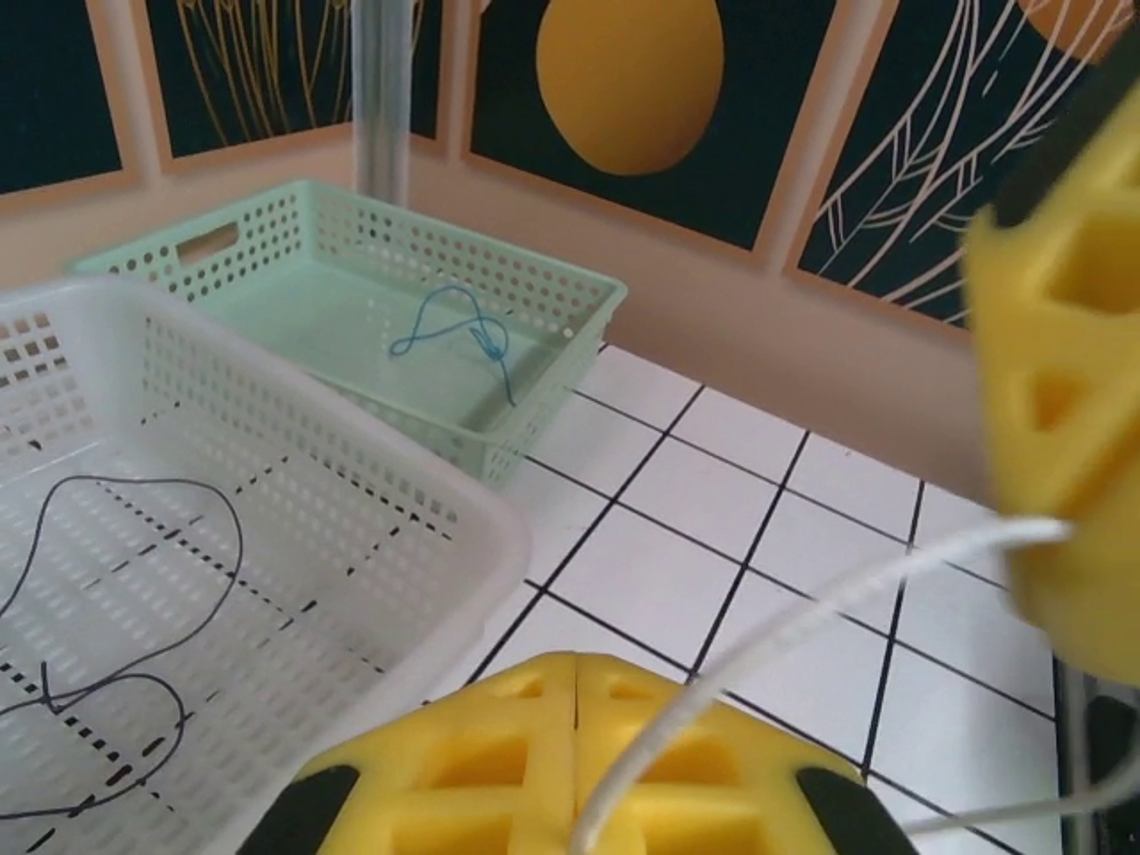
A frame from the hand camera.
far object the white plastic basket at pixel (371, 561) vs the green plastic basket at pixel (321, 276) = green plastic basket
